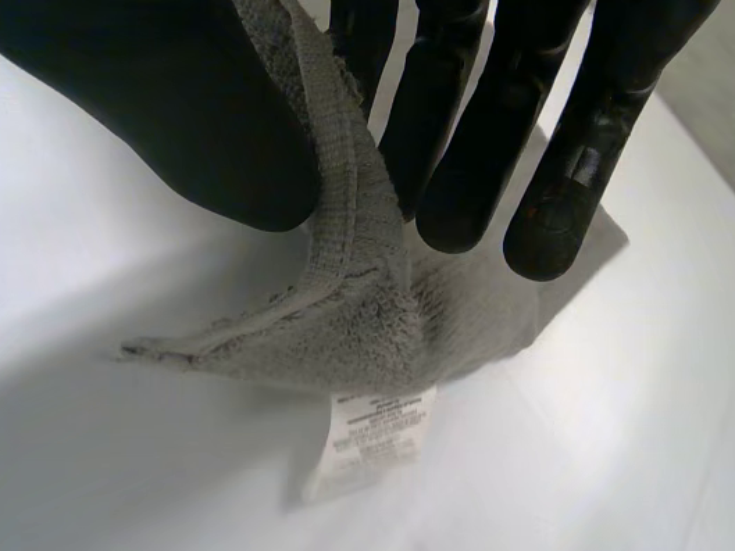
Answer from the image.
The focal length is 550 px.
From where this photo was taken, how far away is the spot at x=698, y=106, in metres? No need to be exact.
about 0.65 m

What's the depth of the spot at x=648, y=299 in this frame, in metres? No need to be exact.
about 0.41 m

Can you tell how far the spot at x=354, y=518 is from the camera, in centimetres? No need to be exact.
about 22 cm

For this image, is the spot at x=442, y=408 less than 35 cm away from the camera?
yep

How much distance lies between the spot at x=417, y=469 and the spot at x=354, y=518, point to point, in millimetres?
about 37 mm

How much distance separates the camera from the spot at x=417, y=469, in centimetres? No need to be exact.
about 24 cm

